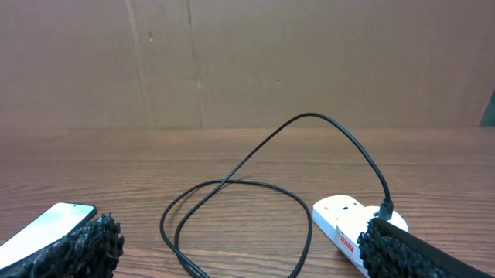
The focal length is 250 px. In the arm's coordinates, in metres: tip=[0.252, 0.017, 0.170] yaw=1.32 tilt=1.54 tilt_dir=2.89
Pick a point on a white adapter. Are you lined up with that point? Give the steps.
White adapter: at (337, 211)
Where the gripper would land, going straight down: below the picture
Error right in the picture ≈ 0.111 m
Error up in the picture ≈ 0.176 m
Picture right, in the arm's axes = (cos(yaw), sin(yaw)) = (cos(1.32), sin(1.32)) = (0.248, 0.969)
Picture up, in the arm's axes = (-sin(yaw), cos(yaw)) = (-0.969, 0.248)
Move = error right * picture right + error up * picture up = 0.111 * (0.248, 0.969) + 0.176 * (-0.969, 0.248) = (-0.143, 0.151) m
Target = tip + move = (0.252, 0.017) + (-0.143, 0.151) = (0.109, 0.168) m
Length of the move = sqrt((-0.143)^2 + 0.151^2) = 0.208 m
Lined up (within 0.02 m)? 0.208 >= 0.02, so no
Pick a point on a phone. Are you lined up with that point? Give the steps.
Phone: at (64, 217)
Where the gripper would land, going straight down: below the picture
Error right in the picture ≈ -0.270 m
Error up in the picture ≈ 0.198 m
Picture right, in the arm's axes = (cos(yaw), sin(yaw)) = (cos(1.32), sin(1.32)) = (0.248, 0.969)
Picture up, in the arm's axes = (-sin(yaw), cos(yaw)) = (-0.969, 0.248)
Move = error right * picture right + error up * picture up = -0.270 * (0.248, 0.969) + 0.198 * (-0.969, 0.248) = (-0.259, -0.213) m
Target = tip + move = (0.252, 0.017) + (-0.259, -0.213) = (-0.007, -0.196) m
Length of the move = sqrt((-0.259)^2 + (-0.213)^2) = 0.335 m
Lined up (within 0.02 m)? 0.335 >= 0.02, so no
